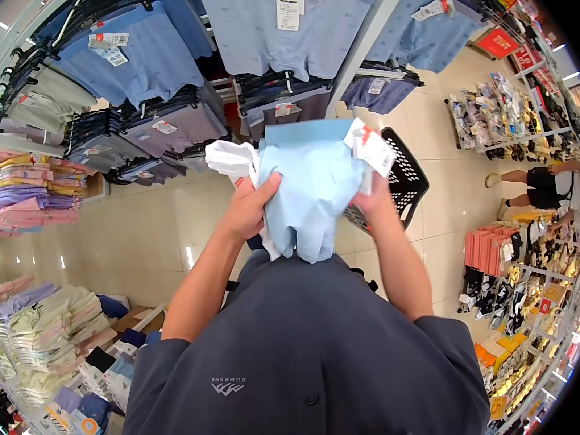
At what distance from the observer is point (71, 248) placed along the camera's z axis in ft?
3.575

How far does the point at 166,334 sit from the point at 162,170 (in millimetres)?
962

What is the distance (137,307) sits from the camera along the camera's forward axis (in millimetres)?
1325

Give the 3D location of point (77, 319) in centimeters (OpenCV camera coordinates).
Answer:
(-107.7, 54.7, 65.8)

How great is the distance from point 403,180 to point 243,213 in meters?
1.108

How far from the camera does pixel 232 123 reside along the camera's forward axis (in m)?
0.926

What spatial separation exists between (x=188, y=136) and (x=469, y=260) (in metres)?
2.203

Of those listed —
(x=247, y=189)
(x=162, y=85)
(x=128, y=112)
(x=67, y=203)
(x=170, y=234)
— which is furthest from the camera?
(x=170, y=234)

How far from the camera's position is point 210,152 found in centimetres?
33.2

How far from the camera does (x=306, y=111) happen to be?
673 mm

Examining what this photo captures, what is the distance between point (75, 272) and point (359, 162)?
6.601 feet

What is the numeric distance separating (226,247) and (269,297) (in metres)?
0.100

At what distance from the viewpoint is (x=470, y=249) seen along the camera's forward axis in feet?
4.751

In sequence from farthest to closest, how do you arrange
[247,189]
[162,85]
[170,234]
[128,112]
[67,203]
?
1. [170,234]
2. [67,203]
3. [128,112]
4. [162,85]
5. [247,189]

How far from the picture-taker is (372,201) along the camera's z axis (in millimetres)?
370

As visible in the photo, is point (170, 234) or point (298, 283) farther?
point (170, 234)

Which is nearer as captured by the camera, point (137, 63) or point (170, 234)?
point (137, 63)

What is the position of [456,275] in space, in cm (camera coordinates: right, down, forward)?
(146.9, 50.0, 149.5)

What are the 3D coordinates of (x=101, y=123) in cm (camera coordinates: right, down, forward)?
(-64.1, -33.2, 51.0)

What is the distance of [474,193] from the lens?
1.434 m

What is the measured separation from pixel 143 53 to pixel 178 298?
1.679 feet

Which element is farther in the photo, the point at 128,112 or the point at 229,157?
the point at 128,112

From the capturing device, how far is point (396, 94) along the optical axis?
0.695 meters
